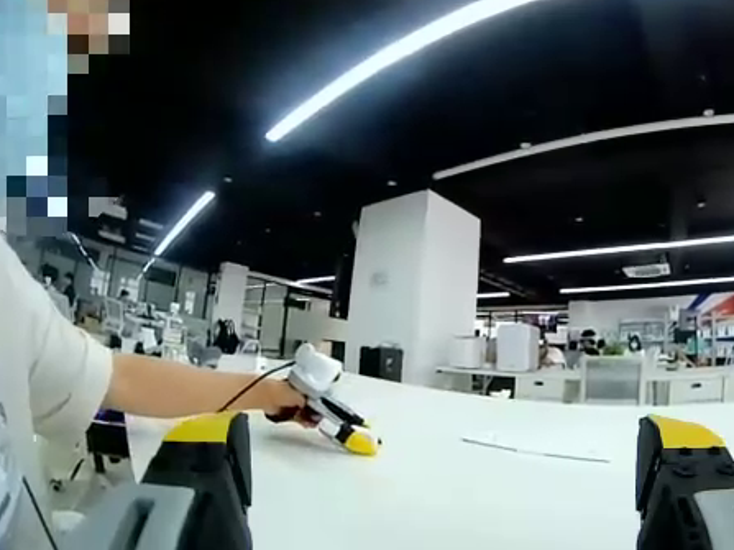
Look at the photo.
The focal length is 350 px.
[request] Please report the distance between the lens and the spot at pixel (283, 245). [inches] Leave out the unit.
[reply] 230.3
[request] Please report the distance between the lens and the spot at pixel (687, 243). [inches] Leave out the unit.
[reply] 130.9
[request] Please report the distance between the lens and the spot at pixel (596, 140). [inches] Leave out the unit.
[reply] 92.2
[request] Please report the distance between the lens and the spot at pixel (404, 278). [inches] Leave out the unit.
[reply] 139.7
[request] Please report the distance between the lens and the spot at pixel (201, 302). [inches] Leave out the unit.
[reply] 248.6
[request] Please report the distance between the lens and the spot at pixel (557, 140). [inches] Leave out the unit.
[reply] 99.7
